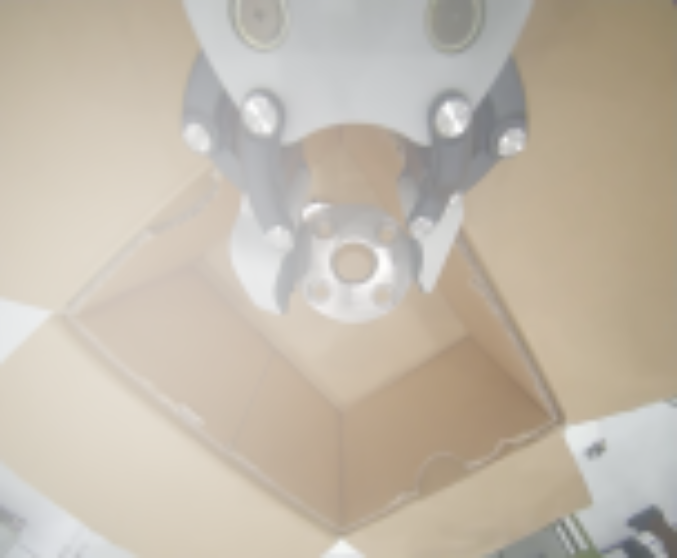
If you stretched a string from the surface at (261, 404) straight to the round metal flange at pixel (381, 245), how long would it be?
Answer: Close to 21.6 cm.
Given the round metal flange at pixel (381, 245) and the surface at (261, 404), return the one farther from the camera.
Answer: The surface at (261, 404), it's more distant.
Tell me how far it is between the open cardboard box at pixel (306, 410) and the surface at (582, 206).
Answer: 31.5 cm
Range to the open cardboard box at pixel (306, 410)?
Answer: It's 30.7 cm away.
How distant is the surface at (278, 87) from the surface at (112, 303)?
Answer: They're about 20.5 cm apart.
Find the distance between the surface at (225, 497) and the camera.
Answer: Roughly 18.9 cm from the viewpoint.
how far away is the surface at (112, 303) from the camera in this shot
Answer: 17.4 cm or so.
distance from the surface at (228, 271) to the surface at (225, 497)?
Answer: It's about 22.1 cm.
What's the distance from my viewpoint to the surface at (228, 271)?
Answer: About 29.8 cm.
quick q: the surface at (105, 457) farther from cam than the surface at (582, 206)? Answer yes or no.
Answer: Yes.
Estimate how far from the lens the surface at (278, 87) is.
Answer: Somewhere near 5.3 cm.
